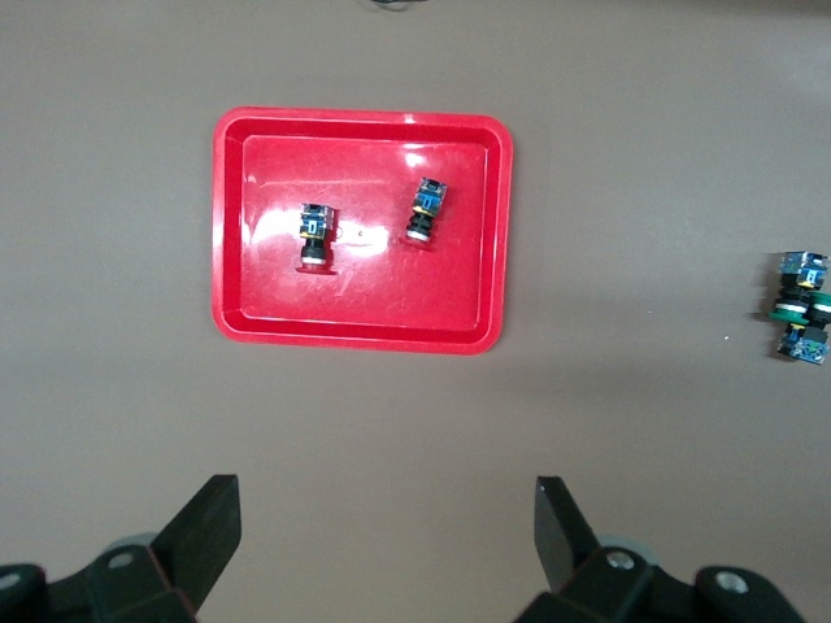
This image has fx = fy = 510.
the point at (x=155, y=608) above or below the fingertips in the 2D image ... Below.
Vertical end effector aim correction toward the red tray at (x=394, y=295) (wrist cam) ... Up.
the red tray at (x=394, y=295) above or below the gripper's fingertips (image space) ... Above.
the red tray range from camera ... 59.6cm.
